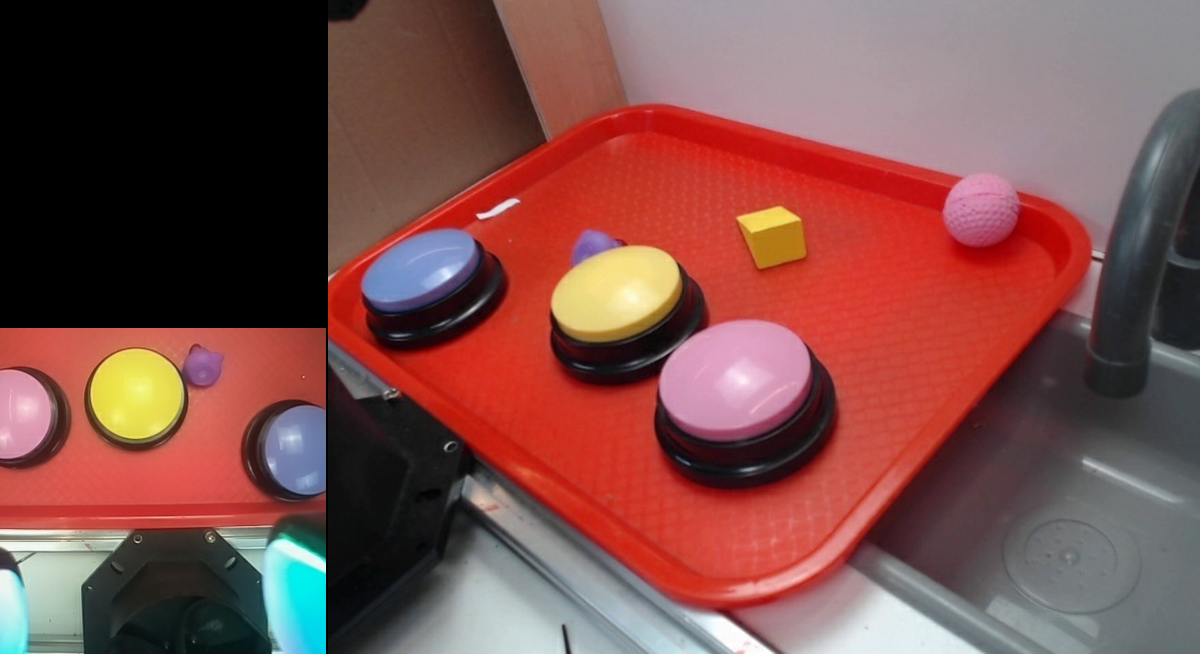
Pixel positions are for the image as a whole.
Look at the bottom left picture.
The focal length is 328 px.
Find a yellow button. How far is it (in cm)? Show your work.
Pixel: (136, 394)
Endpoints: (137, 348), (137, 449)
Size in the image = 449 - 348 = 101 px
True size: about 7.9 cm
Depth = focal length * true size / size in the image = 328 * 7.9 / 101 = 25.7 cm
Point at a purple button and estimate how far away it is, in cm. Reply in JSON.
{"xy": [303, 448], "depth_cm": 25.0}
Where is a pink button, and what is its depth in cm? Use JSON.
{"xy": [11, 414], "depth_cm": 24.7}
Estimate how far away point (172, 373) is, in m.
0.252
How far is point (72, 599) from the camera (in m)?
0.279
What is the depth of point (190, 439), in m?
0.283
